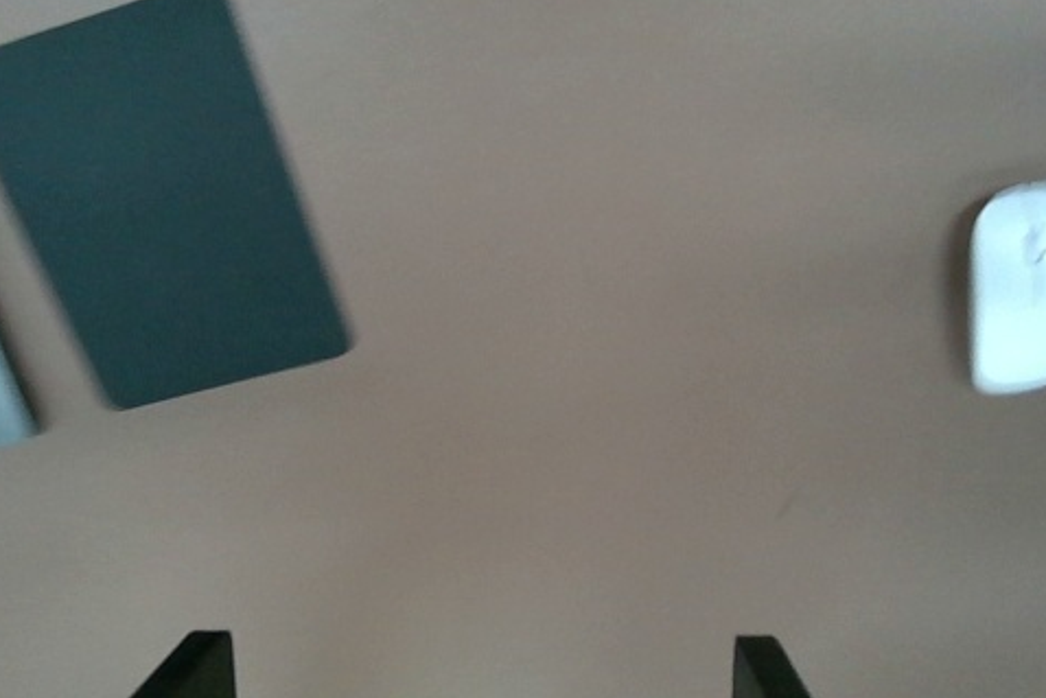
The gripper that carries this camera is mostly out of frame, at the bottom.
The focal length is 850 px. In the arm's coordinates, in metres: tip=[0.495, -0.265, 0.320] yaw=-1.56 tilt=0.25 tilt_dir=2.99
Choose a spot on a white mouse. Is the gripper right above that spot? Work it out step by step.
White mouse: at (1033, 235)
Going straight down, the gripper lands at: (541, 277)
Error right in the image ~ 0.251 m
Error up in the image ~ 0.027 m
Image right, in the arm's axes = (cos(yaw), sin(yaw)) = (cos(-1.56), sin(-1.56)) = (0.011, -1.000)
Image up, in the arm's axes = (-sin(yaw), cos(yaw)) = (1.000, 0.011)
Move = error right * image right + error up * image up = 0.251 * (0.011, -1.000) + 0.027 * (1.000, 0.011) = (0.030, -0.251) m
Target = tip + move = (0.495, -0.265) + (0.030, -0.251) = (0.525, -0.516) m
Distance to move = sqrt(0.030**2 + (-0.251)**2) = 0.253 m
Lined up (within 0.02 m)? 0.253 >= 0.02, so no
